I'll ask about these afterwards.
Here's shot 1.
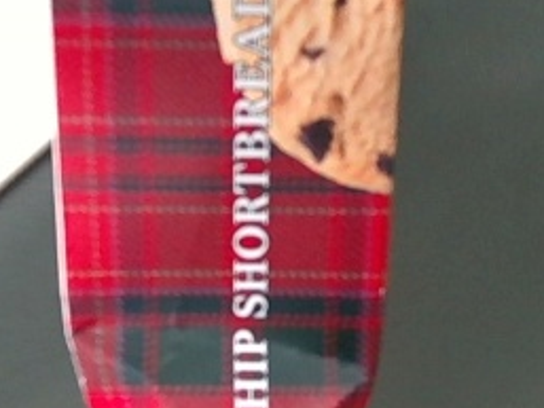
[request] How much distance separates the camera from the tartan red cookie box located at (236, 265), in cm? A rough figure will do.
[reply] 9 centimetres
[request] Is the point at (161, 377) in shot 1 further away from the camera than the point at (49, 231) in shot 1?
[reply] no
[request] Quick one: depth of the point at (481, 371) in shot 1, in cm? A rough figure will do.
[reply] 27 centimetres
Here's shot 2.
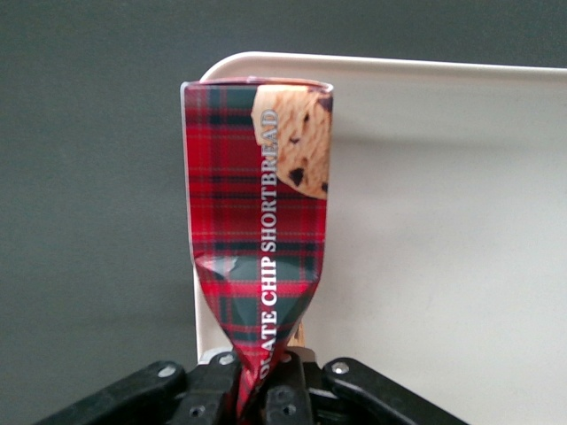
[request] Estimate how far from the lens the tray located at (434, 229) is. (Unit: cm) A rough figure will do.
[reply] 21 centimetres
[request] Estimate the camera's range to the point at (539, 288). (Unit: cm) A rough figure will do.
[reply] 23 centimetres
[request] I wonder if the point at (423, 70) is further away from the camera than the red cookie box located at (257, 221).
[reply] yes
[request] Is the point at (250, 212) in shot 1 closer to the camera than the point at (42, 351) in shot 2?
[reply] yes
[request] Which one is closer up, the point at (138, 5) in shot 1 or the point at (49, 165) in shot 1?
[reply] the point at (138, 5) in shot 1
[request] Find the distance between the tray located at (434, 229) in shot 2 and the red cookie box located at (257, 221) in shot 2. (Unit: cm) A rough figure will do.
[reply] 15 centimetres
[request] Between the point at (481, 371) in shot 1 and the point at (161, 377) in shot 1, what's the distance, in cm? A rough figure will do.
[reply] 20 centimetres
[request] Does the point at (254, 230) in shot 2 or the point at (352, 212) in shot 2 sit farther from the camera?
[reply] the point at (352, 212) in shot 2
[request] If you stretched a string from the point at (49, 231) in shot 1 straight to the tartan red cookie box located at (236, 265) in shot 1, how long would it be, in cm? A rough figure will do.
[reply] 17 centimetres
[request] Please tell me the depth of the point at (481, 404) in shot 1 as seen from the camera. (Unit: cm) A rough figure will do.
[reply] 27 centimetres
